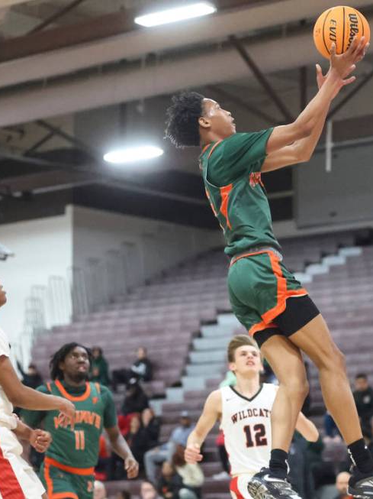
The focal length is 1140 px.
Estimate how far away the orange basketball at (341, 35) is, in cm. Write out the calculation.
Opposite edges: (313, 42), (366, 18)
Real size ≈ 29.1 cm
Size in pixels = √((366 − 313)² + (42 − 18)²) = 58 px
Depth = focal length × real size / size in pixels = 1140 × 29.1 / 58 = 572.0 cm
